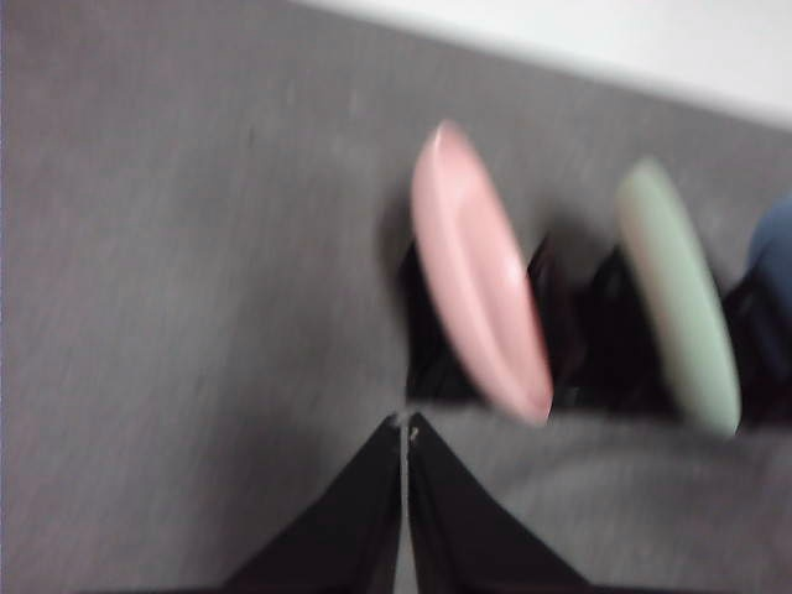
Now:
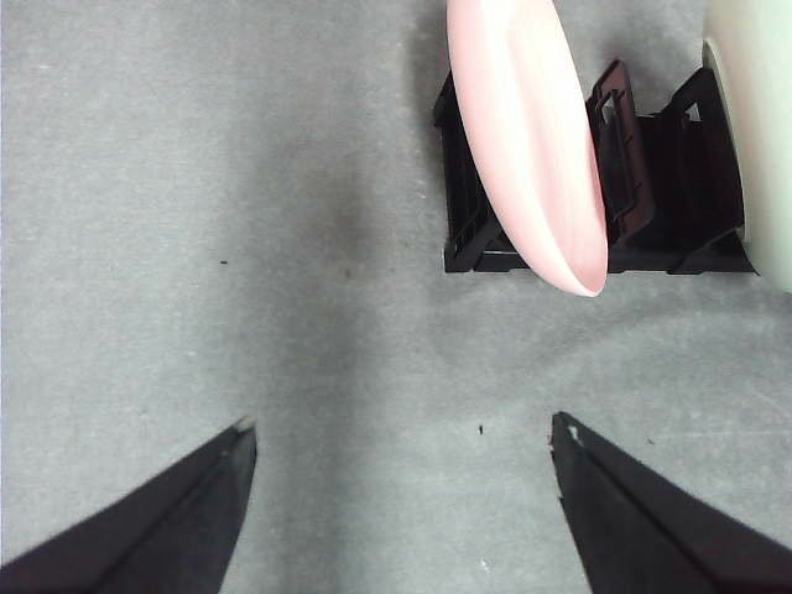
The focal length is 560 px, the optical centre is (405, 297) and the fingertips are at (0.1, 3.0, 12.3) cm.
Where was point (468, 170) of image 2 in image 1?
[426, 316]
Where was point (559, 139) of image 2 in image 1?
[506, 296]
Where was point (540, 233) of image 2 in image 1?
[494, 363]
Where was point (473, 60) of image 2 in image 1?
[433, 234]
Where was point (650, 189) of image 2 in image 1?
[581, 335]
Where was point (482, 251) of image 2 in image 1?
[439, 382]
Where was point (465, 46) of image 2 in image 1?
[426, 224]
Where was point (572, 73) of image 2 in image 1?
[514, 247]
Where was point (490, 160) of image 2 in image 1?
[447, 308]
